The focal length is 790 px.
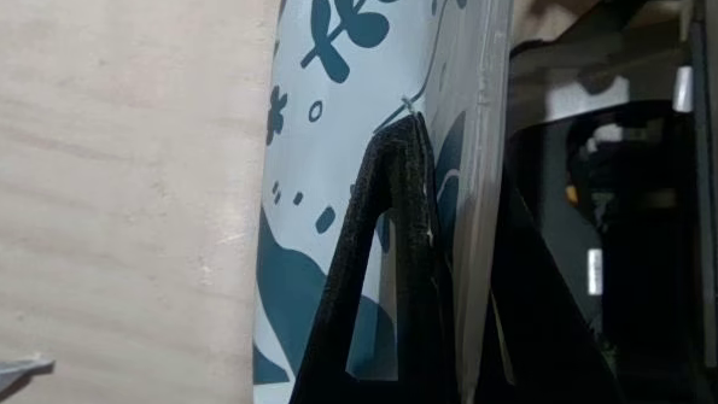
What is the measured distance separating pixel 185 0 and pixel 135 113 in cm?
4.1

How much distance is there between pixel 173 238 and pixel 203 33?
66mm

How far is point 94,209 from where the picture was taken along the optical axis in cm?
24.4

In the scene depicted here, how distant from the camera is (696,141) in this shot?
344 mm

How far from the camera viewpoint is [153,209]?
0.793 feet

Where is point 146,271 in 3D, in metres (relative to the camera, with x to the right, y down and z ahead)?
(-0.064, 0.021, 0.238)

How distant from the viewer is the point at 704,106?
34.3cm

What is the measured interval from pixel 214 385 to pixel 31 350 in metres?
0.057

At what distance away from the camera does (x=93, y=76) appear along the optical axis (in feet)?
0.828

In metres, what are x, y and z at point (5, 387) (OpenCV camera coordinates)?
(-0.102, 0.053, 0.228)

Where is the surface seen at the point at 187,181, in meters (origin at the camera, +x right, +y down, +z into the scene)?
(-0.053, -0.006, 0.242)

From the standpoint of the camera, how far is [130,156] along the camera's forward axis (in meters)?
0.246

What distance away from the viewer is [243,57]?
0.815 ft

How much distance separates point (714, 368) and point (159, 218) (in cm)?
23.5

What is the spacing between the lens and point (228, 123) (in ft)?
0.802

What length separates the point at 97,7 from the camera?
0.843ft
